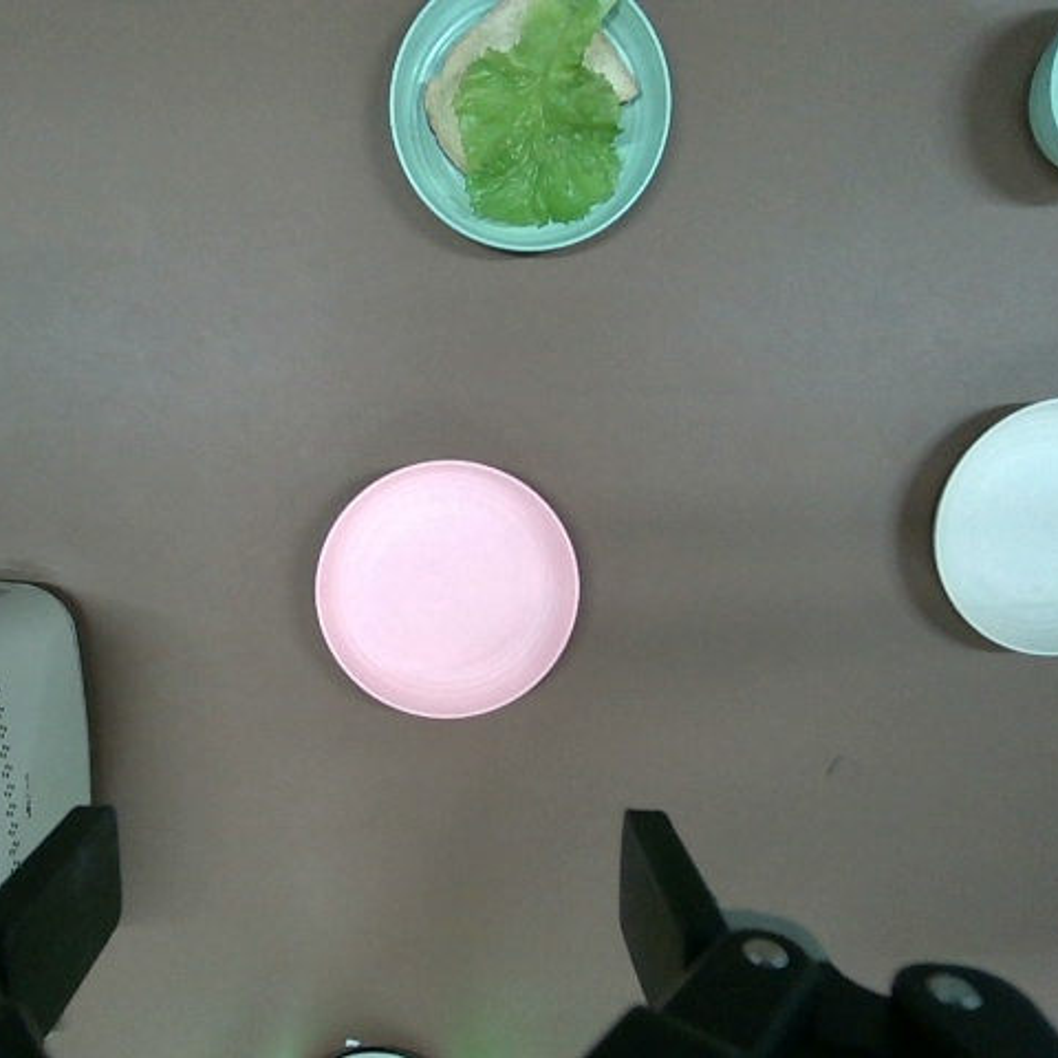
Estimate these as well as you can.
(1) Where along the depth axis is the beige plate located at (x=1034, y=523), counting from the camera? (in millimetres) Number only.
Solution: 655
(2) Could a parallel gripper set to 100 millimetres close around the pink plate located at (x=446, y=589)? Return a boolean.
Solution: false
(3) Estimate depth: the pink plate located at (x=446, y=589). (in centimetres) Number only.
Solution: 66.5
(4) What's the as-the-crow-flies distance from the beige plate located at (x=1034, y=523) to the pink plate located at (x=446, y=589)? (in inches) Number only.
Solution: 18.0
